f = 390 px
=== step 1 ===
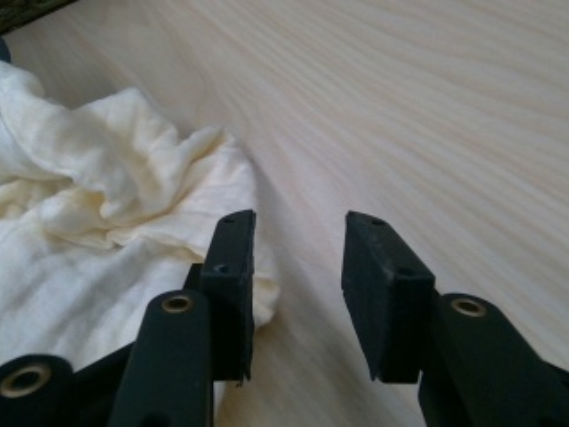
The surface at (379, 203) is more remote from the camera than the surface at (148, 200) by 3.4 cm.
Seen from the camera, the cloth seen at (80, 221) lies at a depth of 11.0 cm.
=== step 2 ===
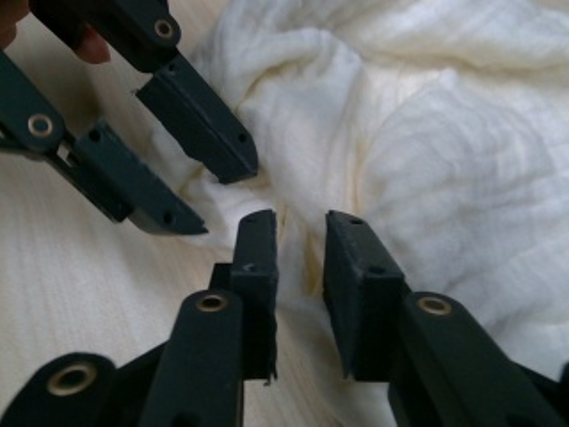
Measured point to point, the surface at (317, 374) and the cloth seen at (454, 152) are 8.7 cm apart.
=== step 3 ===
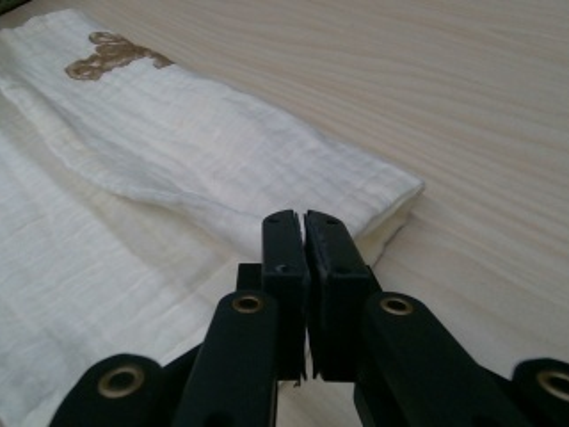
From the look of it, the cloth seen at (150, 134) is 21.5 cm from the camera.
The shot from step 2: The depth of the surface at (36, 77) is 17.7 cm.
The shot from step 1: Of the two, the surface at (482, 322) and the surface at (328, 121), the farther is the surface at (328, 121).
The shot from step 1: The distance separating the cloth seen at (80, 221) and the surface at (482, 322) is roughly 10.4 cm.
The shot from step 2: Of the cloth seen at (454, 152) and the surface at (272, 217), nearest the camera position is the surface at (272, 217).
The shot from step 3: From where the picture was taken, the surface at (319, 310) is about 7.7 cm away.
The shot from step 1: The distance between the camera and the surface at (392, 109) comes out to 18.4 cm.
